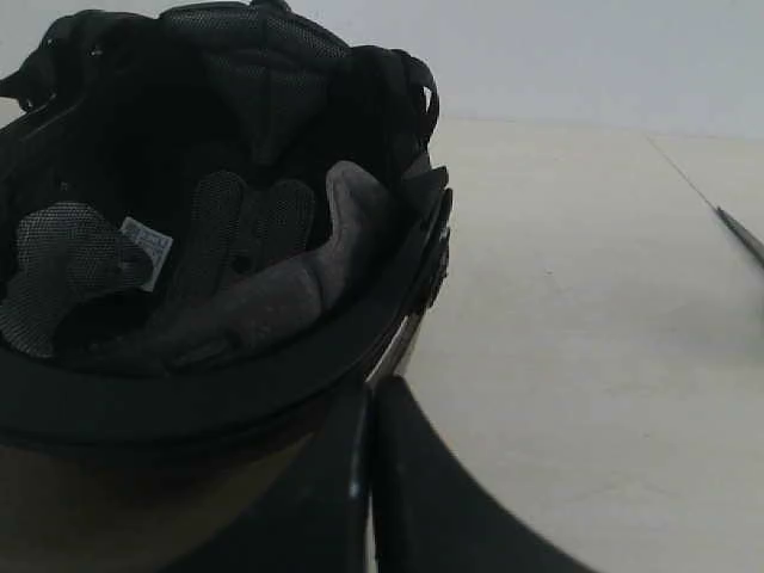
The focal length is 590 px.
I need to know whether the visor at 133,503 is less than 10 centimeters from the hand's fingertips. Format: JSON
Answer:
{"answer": false}
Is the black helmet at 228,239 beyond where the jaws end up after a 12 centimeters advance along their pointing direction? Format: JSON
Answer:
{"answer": true}
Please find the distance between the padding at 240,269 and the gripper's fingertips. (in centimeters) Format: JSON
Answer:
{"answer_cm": 25.5}
